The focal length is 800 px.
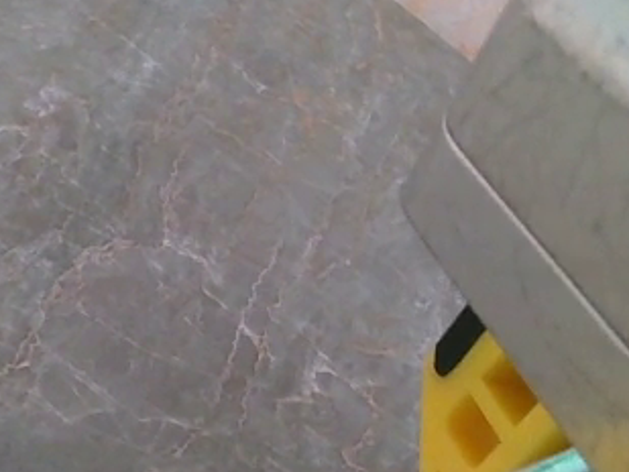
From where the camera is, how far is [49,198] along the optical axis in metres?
0.285

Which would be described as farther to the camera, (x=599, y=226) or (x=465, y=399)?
(x=465, y=399)

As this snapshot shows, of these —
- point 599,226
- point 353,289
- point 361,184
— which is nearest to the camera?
point 599,226

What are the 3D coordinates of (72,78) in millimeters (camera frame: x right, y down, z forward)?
(-105, -68, 343)

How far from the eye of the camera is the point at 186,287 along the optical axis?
0.289 meters

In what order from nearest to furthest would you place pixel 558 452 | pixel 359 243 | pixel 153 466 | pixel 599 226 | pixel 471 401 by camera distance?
pixel 599 226, pixel 558 452, pixel 471 401, pixel 153 466, pixel 359 243

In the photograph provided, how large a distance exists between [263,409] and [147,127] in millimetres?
143

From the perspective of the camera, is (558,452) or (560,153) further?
(558,452)

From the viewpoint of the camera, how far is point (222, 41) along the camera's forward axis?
435 millimetres

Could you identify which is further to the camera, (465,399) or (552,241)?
(465,399)

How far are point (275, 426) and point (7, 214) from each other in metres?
0.118

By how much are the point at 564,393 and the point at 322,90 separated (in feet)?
1.312

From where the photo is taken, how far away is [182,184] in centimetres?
33.0

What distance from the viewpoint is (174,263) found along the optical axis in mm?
295

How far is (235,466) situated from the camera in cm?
24.4

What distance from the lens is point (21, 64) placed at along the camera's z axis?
1.085ft

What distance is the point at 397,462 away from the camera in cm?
28.3

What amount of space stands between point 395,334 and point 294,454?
89 mm

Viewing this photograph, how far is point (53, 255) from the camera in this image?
0.873 feet

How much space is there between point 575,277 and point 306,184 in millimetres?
318

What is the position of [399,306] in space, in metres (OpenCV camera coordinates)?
(0.035, 0.030, 0.349)

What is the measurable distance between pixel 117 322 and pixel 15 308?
34mm

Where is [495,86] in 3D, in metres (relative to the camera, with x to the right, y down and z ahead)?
(0.014, -0.012, 0.068)
